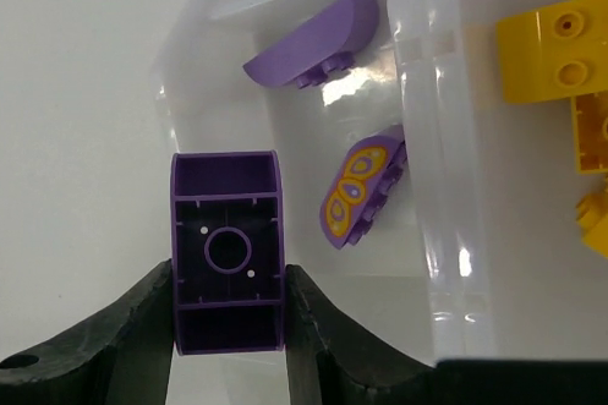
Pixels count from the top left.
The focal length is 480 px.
From the camera's view, does putting your hand on the left side of the purple brick at pixel (228, 297) and pushing move the purple brick at pixel (228, 297) toward the orange-yellow bricks at pixel (568, 47)?
A: no
B: yes
=> B
If this image loads line by line from the top down, which of the purple brick at pixel (228, 297) or the orange-yellow bricks at pixel (568, 47) appears on screen first?
A: the purple brick
B: the orange-yellow bricks
=> B
If a scanner read the photo column by column starting from the left, which would it reach first: the orange-yellow bricks at pixel (568, 47) or the purple brick at pixel (228, 297)?
A: the orange-yellow bricks
B: the purple brick
=> B
